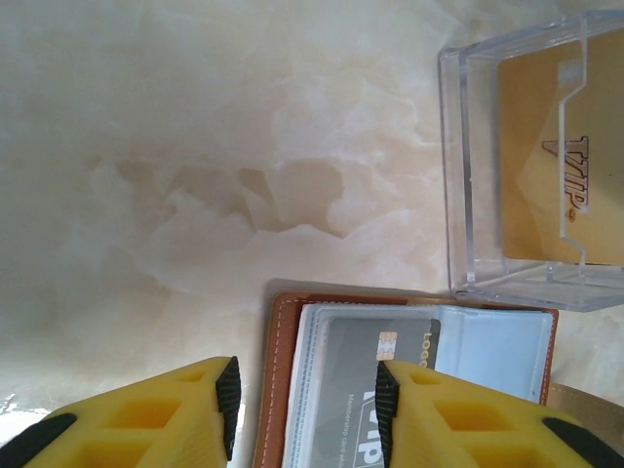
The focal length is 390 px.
Q: If this photo were mirrored horizontally, would the grey card at pixel (x=353, y=372) appear to the left or right of the gold VIP card at pixel (x=546, y=166)?
A: right
Q: Relative to the gripper in the camera image, which side does the gold VIP card at pixel (x=546, y=166) leave unoccupied, right or left?
A: left
